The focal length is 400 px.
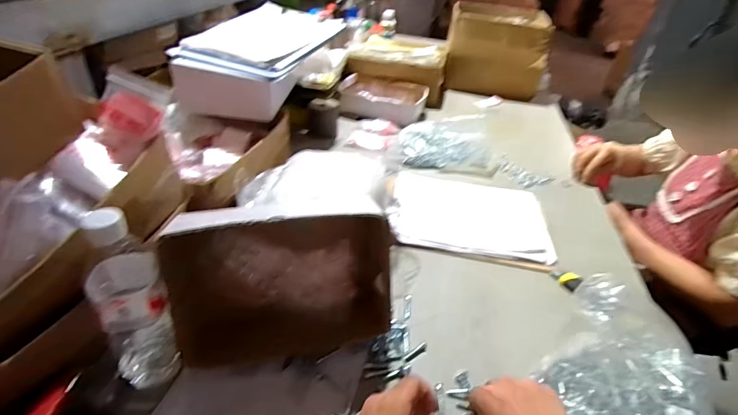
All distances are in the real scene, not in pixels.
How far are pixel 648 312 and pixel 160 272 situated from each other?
0.667 m

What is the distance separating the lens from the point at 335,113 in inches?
43.48

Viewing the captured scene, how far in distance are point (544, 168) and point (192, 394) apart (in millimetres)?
1104

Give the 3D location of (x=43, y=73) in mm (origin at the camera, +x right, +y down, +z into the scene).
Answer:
(-333, -137, 409)

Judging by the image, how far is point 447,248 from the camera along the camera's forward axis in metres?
0.722

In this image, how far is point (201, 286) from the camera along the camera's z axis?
0.480 meters

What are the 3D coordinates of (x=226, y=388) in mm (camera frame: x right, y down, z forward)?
(-165, 211, 465)

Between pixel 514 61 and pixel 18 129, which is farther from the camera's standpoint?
pixel 514 61

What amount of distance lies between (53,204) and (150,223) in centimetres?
10.4

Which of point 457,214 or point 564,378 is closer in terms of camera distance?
point 564,378

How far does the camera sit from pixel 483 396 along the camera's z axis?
394mm

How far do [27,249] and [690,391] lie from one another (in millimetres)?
720

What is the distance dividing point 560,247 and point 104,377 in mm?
726

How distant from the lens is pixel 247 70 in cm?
77.5

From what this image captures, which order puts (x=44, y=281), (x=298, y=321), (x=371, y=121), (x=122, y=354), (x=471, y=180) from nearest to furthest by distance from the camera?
1. (x=44, y=281)
2. (x=122, y=354)
3. (x=298, y=321)
4. (x=471, y=180)
5. (x=371, y=121)

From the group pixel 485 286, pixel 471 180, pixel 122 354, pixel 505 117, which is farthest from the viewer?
pixel 505 117

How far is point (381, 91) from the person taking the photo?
132.9 centimetres

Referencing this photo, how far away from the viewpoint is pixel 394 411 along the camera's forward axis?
0.362 metres

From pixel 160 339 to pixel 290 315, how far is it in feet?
0.523

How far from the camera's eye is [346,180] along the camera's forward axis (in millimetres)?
645

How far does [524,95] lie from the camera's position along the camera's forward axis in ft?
4.766

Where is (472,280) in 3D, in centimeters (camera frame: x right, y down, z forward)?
(17.0, 12.0, 65.7)
